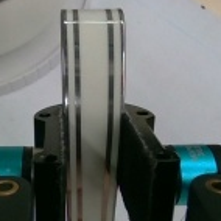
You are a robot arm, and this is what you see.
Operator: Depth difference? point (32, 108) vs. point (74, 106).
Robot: Relative to the camera, point (32, 108) is deeper than point (74, 106) by 13.1cm.
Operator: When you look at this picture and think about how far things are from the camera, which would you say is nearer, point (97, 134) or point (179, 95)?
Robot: For point (97, 134) versus point (179, 95), closer to the camera is point (97, 134).
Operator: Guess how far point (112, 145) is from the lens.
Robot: Seen from the camera, point (112, 145) lies at a depth of 8.9cm.
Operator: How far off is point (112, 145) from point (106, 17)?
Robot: The distance separating point (106, 17) and point (112, 145) is roughly 3.5cm.
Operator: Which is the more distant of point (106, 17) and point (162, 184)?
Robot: Between point (106, 17) and point (162, 184), the one lying at greater depth is point (106, 17).
